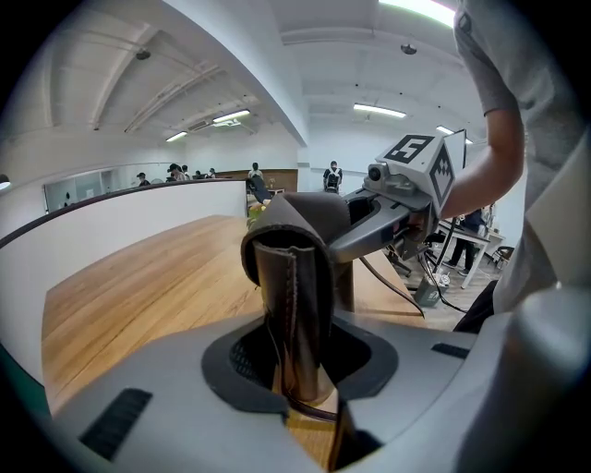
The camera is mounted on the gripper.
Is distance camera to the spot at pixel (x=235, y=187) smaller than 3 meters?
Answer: yes
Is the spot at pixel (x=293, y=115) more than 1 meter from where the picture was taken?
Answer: yes
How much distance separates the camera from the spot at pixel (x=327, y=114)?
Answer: 3.41 meters
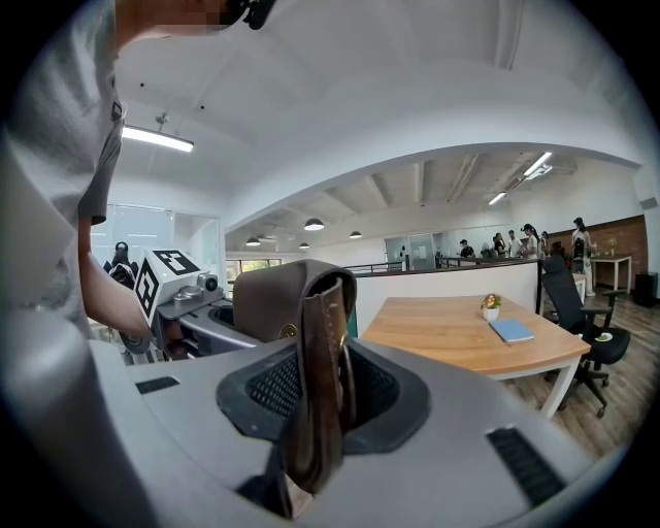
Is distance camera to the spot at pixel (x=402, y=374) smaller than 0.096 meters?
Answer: yes
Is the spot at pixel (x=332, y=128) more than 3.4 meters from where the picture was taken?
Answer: no
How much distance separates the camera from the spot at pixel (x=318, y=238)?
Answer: 7.55 meters
